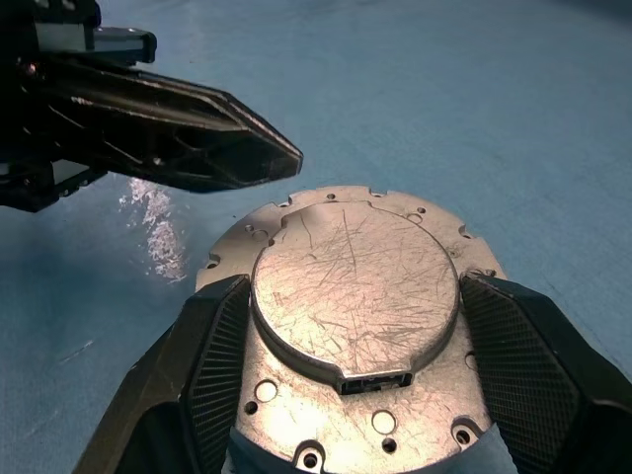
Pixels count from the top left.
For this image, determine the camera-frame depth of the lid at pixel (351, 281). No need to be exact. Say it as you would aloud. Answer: Ten centimetres.
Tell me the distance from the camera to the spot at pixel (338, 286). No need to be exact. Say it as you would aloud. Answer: Ten centimetres.
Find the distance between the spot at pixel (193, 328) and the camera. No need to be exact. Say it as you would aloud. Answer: Seven centimetres.
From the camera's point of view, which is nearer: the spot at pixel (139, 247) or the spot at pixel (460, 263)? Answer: The spot at pixel (460, 263).
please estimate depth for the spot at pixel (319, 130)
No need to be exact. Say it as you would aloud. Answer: Twenty-three centimetres.
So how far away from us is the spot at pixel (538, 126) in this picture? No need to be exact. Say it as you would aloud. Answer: Twenty-five centimetres.
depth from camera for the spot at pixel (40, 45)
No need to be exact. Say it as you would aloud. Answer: Ten centimetres.
